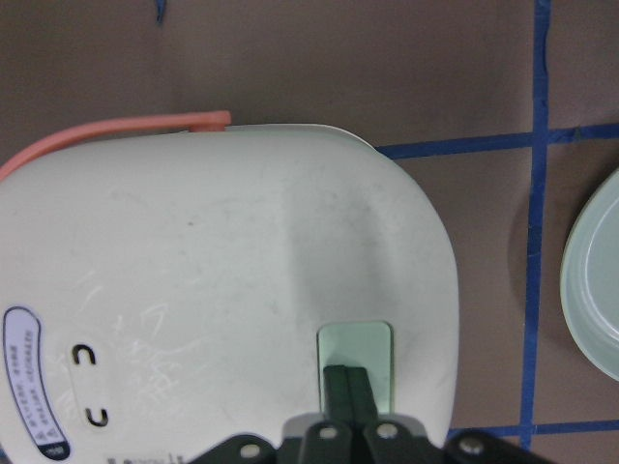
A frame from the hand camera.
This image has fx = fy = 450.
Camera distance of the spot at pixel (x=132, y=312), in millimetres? ~146 mm
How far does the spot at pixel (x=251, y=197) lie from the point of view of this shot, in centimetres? ~13.9 cm
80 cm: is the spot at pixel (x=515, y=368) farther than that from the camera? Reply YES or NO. NO
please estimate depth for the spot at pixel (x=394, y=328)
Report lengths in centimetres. ~14.7 cm
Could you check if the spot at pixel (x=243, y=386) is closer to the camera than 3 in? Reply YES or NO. NO
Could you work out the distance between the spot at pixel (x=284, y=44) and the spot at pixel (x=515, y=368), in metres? ~0.301 m
